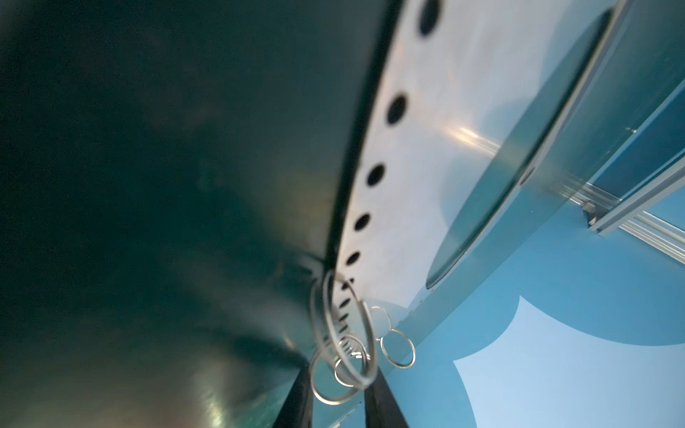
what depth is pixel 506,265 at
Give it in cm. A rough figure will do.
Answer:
55 centimeters.
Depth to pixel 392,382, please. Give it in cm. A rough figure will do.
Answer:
Depth: 59 centimeters.
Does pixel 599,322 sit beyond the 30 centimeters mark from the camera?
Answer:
Yes.
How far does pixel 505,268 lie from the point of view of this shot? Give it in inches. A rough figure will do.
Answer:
Roughly 22 inches from the viewpoint.
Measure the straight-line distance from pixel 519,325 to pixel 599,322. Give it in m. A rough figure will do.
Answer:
Looks like 0.14 meters.
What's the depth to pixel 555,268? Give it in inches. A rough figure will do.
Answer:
Depth: 21 inches.
